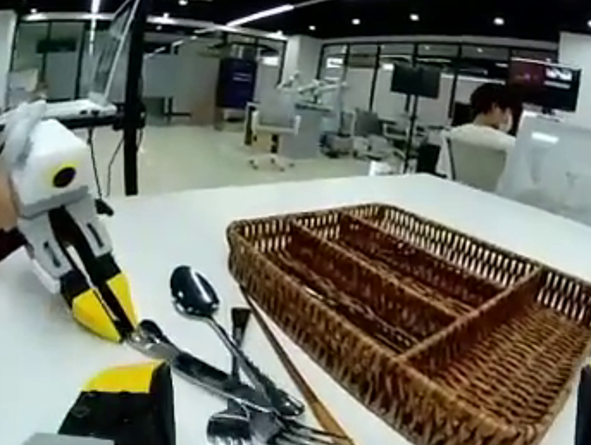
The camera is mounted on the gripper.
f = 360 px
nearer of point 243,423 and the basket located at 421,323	point 243,423
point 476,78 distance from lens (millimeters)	4696
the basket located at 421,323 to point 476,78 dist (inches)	220.1
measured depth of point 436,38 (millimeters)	4861
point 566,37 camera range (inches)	136.2
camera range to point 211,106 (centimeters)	569.6
